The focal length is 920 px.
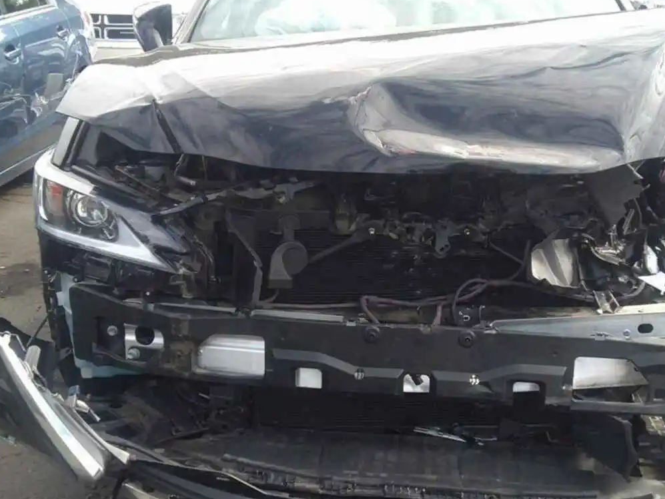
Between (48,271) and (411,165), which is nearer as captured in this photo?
(411,165)

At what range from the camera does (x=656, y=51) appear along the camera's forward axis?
2.63m

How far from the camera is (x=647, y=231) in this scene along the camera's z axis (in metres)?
2.69

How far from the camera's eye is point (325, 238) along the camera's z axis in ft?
8.59

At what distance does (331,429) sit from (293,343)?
15.2 inches

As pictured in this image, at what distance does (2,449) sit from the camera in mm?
3481

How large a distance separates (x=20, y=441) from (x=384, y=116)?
1.25 m

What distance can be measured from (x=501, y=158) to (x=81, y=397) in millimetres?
1398

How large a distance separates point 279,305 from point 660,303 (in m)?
1.05

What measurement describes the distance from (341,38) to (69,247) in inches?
45.1

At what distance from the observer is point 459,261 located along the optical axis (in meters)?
2.62

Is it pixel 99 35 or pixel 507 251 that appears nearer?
pixel 507 251

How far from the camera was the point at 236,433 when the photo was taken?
2.66m

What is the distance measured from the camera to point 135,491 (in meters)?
2.36

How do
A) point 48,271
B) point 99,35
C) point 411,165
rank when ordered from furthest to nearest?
point 99,35
point 48,271
point 411,165

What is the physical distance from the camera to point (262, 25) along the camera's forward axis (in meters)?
3.91

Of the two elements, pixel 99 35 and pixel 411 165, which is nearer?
pixel 411 165

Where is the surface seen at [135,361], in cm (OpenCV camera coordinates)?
(-54, 31, 256)

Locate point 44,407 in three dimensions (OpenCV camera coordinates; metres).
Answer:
(-0.69, 0.38, 2.25)

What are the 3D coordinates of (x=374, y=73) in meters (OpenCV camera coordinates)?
(0.12, -0.47, 2.51)

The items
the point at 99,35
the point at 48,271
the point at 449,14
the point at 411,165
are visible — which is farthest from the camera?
the point at 99,35

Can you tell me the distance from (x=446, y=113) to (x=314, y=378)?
0.78 m

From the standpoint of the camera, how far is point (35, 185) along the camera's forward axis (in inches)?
114
